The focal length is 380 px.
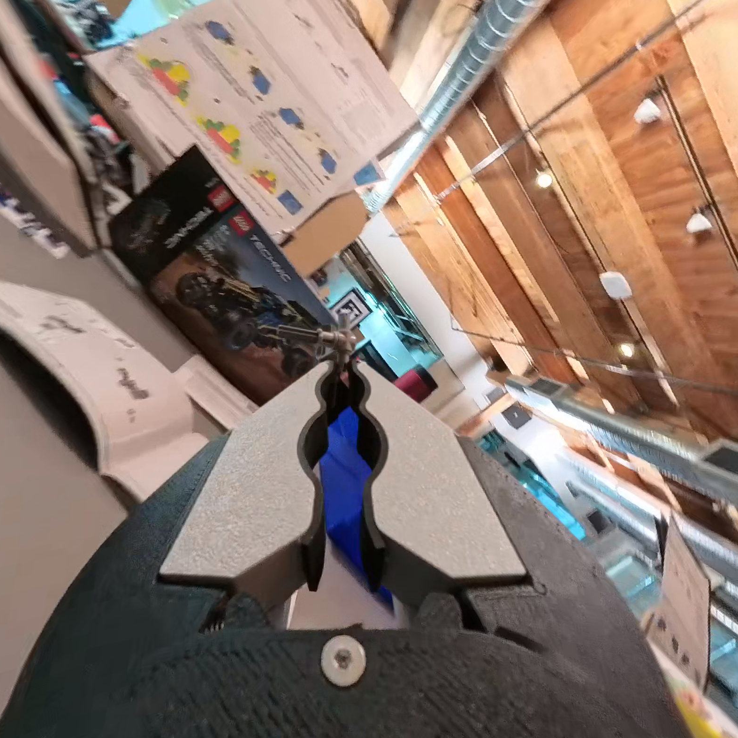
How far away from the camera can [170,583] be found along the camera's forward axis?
0.189 ft

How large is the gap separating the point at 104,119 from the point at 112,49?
0.100 metres

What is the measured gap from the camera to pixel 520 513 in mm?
75

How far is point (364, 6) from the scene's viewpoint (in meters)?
4.676

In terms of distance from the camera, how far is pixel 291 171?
1.797 feet

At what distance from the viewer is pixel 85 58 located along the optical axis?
1.420 ft

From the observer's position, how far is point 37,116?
4.58 inches

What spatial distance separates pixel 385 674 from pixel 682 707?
0.495 meters

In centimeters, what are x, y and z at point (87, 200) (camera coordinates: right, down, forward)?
(-9.5, -5.5, 12.4)

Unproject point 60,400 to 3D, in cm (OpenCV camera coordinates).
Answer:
(-16.2, 1.8, 18.4)

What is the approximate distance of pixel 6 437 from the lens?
144 millimetres

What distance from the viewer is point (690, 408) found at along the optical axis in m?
3.938

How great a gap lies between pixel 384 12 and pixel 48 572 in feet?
18.711

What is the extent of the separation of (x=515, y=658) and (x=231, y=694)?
0.037 meters

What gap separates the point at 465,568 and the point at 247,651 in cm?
3.7

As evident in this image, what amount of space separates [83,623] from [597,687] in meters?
0.074

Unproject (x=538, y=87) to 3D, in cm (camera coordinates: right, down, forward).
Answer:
(124.2, -208.6, 313.4)

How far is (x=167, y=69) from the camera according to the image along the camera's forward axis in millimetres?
484
